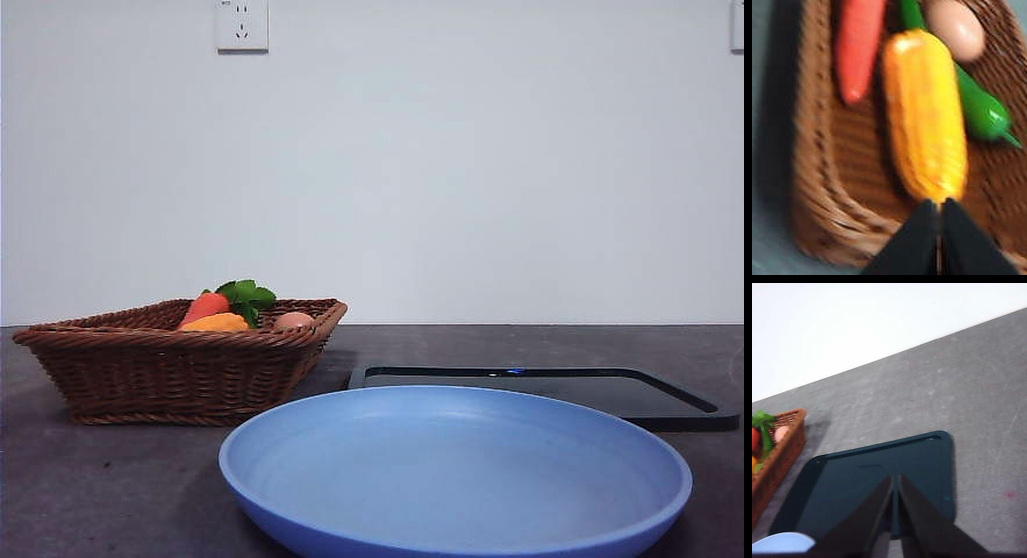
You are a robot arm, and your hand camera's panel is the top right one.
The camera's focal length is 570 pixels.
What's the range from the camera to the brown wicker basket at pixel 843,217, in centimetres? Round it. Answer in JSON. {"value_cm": 24}
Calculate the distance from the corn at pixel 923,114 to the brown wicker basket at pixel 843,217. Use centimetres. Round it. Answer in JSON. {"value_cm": 12}
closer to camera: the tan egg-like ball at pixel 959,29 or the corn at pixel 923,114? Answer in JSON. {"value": "corn"}
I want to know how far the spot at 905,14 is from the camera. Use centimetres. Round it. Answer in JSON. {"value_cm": 44}
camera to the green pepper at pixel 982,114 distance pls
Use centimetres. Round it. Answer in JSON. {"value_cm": 40}
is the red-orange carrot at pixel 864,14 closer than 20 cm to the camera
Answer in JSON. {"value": false}
